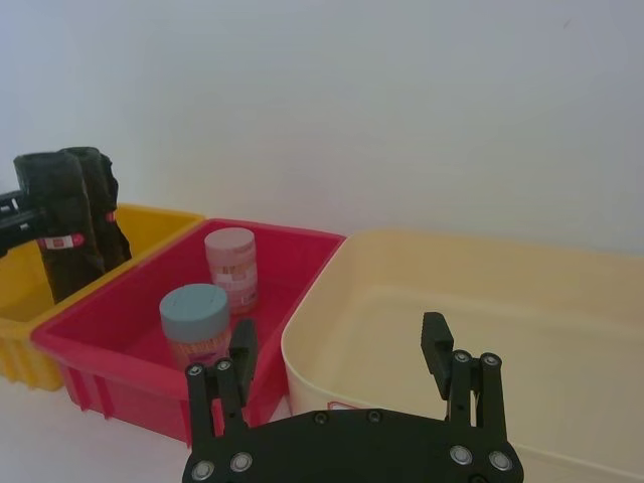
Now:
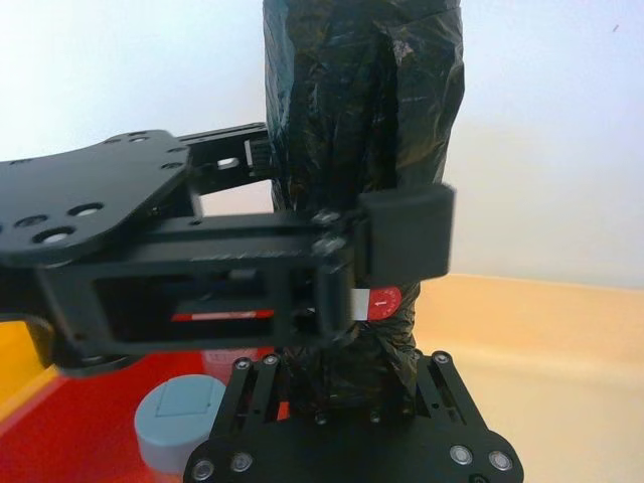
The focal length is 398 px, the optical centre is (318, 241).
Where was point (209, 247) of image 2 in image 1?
moved
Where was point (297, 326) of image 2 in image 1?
moved
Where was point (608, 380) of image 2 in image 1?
[549, 324]
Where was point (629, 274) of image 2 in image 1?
[581, 239]
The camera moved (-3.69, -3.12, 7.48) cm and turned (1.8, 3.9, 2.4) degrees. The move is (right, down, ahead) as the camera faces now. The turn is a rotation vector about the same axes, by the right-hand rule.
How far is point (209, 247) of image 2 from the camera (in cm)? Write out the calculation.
In image 1: it moved, so can't triangulate
Depth ≈ 6.4 cm
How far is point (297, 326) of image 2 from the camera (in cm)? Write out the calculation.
In image 1: it moved, so can't triangulate
Depth ≈ 7.8 cm
